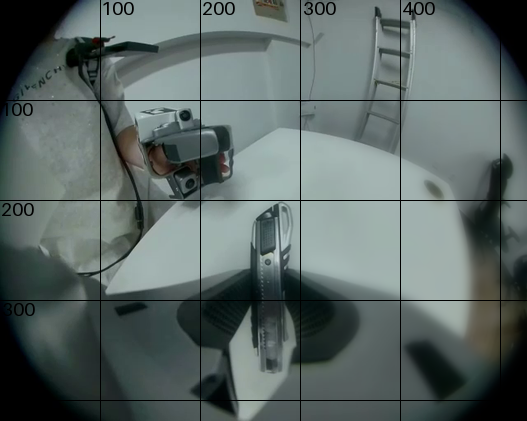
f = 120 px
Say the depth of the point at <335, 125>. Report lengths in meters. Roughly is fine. 1.47
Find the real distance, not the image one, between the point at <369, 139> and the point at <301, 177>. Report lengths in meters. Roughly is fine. 1.86
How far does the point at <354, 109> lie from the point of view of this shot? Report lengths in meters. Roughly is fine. 1.16
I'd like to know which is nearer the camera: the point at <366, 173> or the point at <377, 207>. point at <377, 207>
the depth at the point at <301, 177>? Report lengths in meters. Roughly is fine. 0.27
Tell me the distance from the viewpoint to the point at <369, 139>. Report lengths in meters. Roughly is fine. 1.25
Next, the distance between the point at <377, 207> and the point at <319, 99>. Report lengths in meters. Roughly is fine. 2.03
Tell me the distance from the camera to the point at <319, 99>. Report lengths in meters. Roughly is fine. 1.34
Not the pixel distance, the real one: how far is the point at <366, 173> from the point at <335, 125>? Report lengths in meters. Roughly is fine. 1.84
